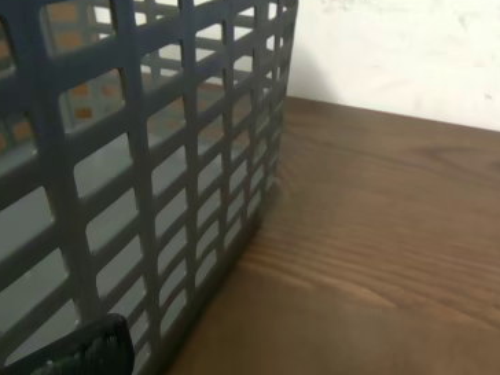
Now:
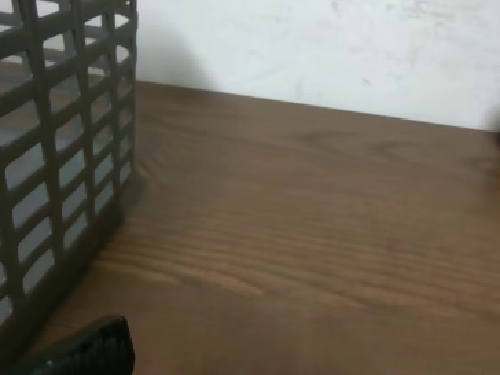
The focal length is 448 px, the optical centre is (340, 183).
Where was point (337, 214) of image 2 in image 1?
[463, 233]
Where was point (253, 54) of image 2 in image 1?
[376, 68]
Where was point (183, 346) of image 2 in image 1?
[322, 351]
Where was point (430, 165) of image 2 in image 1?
out of view
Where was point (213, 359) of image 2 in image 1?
[351, 367]
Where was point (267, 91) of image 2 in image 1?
[386, 104]
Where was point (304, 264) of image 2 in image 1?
[433, 281]
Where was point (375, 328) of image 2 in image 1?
out of view
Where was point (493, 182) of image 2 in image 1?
out of view
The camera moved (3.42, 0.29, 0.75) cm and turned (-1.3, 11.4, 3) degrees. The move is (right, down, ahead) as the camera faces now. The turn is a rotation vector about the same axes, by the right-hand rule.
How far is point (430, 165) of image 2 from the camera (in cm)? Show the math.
Match in image 1: out of view, so can't triangulate
Estimated depth ≈ 50.7 cm
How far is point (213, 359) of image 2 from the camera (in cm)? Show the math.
Match in image 1: (351, 367)
Lens distortion: small
Without the rotation = (351, 367) rotated by (1.3, -11.4, -3) degrees = (271, 359)
Parallax in x = 271 - 213 = 58 px
Pixels from centre = 271 - 340 = -69 px
Depth = (focal length * move right - pixels from centre * move ahead) / parallax = (448 * 3.42 - (-69) * 0.75) / 58 = (1532.16 - (-51.75)) / 58 = 1583.91 / 58 = 27.3 cm
